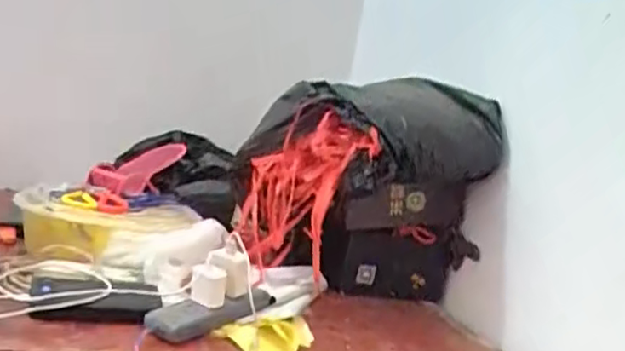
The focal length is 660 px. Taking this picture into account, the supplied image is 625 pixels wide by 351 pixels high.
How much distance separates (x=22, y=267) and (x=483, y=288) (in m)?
0.71

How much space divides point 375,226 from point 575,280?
0.34 m

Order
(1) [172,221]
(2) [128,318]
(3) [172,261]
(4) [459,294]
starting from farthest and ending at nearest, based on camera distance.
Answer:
(4) [459,294] → (1) [172,221] → (3) [172,261] → (2) [128,318]

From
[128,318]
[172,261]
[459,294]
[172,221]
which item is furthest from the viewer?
[459,294]

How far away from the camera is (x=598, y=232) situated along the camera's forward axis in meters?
1.05

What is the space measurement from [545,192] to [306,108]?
39.7cm

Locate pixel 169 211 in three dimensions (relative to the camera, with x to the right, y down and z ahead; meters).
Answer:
(-0.226, 0.057, 1.049)

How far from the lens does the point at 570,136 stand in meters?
1.00

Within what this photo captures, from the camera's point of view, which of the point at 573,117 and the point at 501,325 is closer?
the point at 573,117

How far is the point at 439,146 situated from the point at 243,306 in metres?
0.39

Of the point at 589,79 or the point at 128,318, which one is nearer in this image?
the point at 128,318

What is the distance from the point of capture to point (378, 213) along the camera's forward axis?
1042 millimetres

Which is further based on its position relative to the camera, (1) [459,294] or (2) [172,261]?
(1) [459,294]

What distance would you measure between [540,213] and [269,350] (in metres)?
0.51

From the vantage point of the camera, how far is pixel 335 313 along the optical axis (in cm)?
100.8

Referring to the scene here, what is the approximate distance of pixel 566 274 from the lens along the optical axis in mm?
1071

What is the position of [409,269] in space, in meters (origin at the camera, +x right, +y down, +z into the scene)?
(0.164, 0.159, 1.122)

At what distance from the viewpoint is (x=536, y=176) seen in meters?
1.04

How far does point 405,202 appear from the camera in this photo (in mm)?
1053

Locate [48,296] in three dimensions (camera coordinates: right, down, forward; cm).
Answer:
(-29.9, 13.8, 75.2)

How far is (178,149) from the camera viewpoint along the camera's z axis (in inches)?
43.56

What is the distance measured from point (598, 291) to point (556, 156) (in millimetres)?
235

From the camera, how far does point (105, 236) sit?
0.93m
